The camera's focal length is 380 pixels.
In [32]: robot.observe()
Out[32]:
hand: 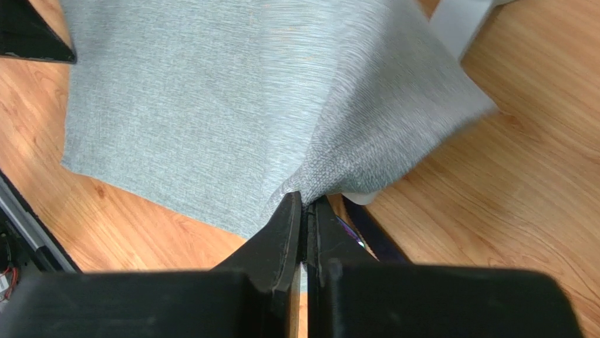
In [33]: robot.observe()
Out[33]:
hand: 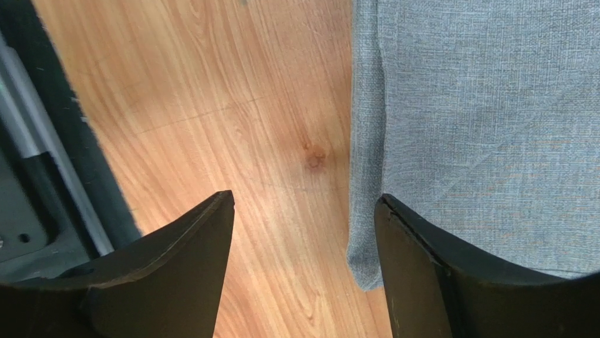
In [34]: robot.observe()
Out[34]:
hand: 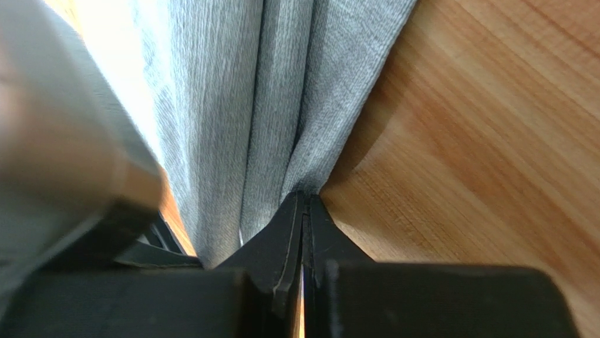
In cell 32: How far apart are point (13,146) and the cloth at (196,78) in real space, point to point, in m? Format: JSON {"value_m": 0.332}
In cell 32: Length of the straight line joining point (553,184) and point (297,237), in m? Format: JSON {"value_m": 0.225}
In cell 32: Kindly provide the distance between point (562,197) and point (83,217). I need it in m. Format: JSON {"value_m": 0.493}
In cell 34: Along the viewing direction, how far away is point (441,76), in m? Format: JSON {"value_m": 0.092}
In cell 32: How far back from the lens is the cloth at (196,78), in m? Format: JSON {"value_m": 0.359}
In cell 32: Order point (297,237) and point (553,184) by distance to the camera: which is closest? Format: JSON {"value": "point (297,237)"}
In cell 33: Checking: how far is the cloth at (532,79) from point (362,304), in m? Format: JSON {"value_m": 0.153}
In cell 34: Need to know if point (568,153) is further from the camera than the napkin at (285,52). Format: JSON {"value": false}
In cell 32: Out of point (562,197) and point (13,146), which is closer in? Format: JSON {"value": "point (562,197)"}
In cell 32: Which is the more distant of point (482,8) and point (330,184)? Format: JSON {"value": "point (482,8)"}
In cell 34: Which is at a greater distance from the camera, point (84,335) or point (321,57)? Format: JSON {"value": "point (321,57)"}
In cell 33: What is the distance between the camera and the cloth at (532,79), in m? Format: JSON {"value_m": 0.181}
